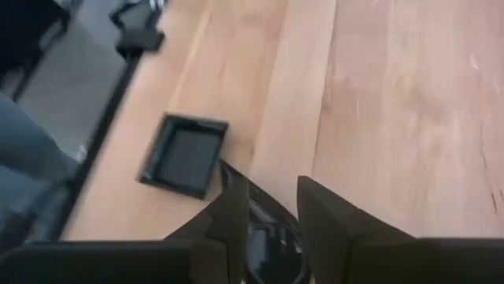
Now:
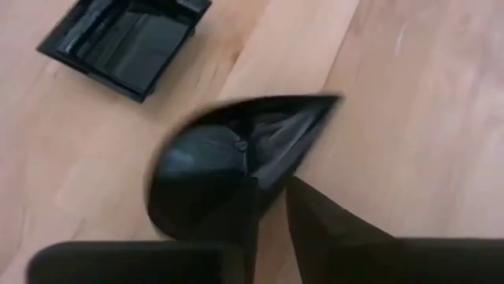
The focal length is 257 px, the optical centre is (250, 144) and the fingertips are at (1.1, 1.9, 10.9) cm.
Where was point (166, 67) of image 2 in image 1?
[212, 171]
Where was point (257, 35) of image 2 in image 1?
[263, 133]
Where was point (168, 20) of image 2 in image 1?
[207, 135]
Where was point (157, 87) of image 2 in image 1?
[209, 186]
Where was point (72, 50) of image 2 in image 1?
[154, 175]
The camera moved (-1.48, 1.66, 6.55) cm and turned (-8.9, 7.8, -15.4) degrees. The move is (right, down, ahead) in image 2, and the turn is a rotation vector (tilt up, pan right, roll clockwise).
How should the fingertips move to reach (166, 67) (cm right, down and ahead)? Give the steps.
In image 1: (212, 171)
Lens distortion: small
With the camera's turn undone = (212, 171) rotated by (8.9, -7.8, 15.4) degrees = (175, 115)
Disparity in y = 115 - 67 = 48 px
Pixels from centre = 115 - 144 = -29 px
Depth = (focal length * move down - pixels from centre * move ahead) / disparity = (257 * 1.66 - (-29) * 6.55) / 48 = (426.62 - (-189.95)) / 48 = 616.57 / 48 = 12.8 cm
Right of the camera = (x - centre x) * depth / focal length = (166 - 250) * 12.8 / 257 = -4.2 cm
Down from the camera = (y - centre y) * depth / focal length = (67 - 144) * 12.8 / 257 = -3.8 cm
Offset = (right, down, depth) - fingertips = (-4.2, -3.8, 12.8) - (1.1, 1.9, 10.9) = (-5.3, -5.7, 1.9) cm
If I closed now, would that point be between the fingertips? no
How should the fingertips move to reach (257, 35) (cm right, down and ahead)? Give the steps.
In image 1: (263, 133)
Lens distortion: small
With the camera's turn undone = (263, 133) rotated by (8.9, -7.8, 15.4) degrees = (236, 92)
Disparity in y = 92 - 35 = 57 px
Pixels from centre = 92 - 144 = -52 px
Depth = (focal length * move down - pixels from centre * move ahead) / disparity = (257 * 1.66 - (-52) * 6.55) / 57 = (426.62 - (-340.6)) / 57 = 767.22 / 57 = 13.5 cm
Right of the camera = (x - centre x) * depth / focal length = (257 - 250) * 13.5 / 257 = 0.4 cm
Down from the camera = (y - centre y) * depth / focal length = (35 - 144) * 13.5 / 257 = -5.7 cm
Offset = (right, down, depth) - fingertips = (0.4, -5.7, 13.5) - (1.1, 1.9, 10.9) = (-0.7, -7.6, 2.6) cm
If I closed now, would that point be between the fingertips? no
